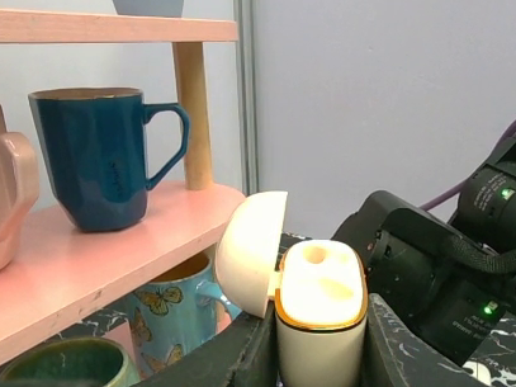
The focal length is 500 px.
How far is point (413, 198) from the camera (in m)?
0.879
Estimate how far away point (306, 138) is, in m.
0.947
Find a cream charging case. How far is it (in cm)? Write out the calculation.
Position in the image: (318, 292)
Edges: (244, 202), (357, 377)
Apparent size = sqrt((357 - 244)^2 + (377 - 202)^2) = 208 px
Actual size: about 5.0 cm
Depth = focal length * actual size / apparent size = 500 * 5.0 / 208 = 12.0 cm
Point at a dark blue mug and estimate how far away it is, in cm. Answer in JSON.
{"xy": [90, 131], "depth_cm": 37.3}
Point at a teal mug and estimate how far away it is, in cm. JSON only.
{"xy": [169, 311], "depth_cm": 45.5}
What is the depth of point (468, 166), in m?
0.815
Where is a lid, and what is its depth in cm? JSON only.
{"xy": [249, 245], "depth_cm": 11.0}
